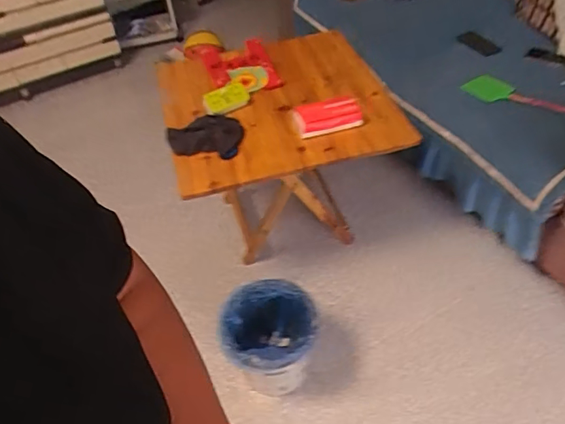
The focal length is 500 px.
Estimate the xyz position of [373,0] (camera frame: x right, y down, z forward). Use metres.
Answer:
(0.362, -0.846, 2.015)

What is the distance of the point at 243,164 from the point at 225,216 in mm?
608

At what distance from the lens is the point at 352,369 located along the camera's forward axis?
4.882 ft

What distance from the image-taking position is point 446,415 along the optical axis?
136.6 cm

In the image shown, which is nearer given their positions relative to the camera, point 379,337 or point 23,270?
point 23,270

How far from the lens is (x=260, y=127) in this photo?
55.86 inches

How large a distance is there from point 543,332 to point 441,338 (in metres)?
0.310

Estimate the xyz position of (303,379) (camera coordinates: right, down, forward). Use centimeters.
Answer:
(6.2, 48.9, 147.3)

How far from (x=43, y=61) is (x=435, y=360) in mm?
2151

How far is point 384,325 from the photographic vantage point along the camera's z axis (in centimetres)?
156.3

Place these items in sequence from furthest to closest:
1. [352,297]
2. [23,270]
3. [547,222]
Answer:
1. [352,297]
2. [547,222]
3. [23,270]

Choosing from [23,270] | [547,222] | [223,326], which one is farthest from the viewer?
[547,222]

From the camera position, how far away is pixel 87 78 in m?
2.591

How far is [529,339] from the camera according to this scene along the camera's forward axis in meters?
1.510

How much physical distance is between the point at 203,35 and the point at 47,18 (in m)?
0.697

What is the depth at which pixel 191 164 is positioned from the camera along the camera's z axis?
1.352 metres

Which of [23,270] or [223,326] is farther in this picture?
[223,326]

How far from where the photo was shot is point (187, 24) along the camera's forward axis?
267.4cm

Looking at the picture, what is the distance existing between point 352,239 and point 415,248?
0.746ft

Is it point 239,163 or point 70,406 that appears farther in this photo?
point 239,163

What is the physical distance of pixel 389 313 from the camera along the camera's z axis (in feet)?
5.202

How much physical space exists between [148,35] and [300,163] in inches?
64.95

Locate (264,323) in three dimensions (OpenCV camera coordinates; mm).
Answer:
(-53, 328, 1482)
